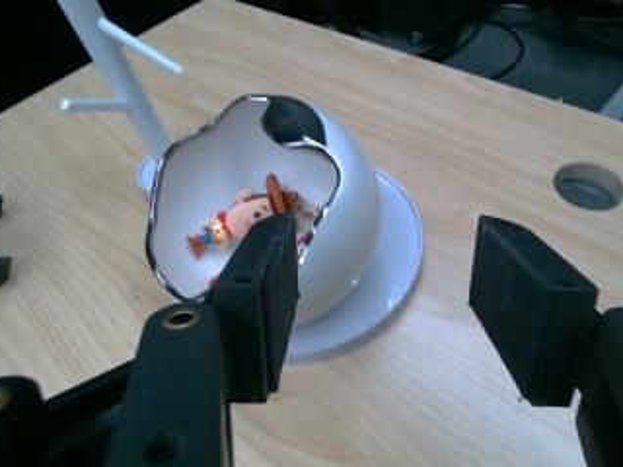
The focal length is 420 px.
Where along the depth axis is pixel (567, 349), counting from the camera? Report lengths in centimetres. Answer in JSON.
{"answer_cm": 7.1}

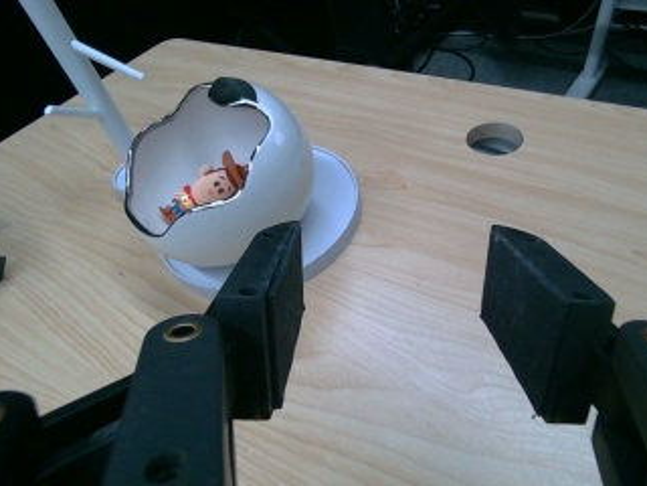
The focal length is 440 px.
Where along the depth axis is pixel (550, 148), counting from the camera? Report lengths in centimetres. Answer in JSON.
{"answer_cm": 36.1}

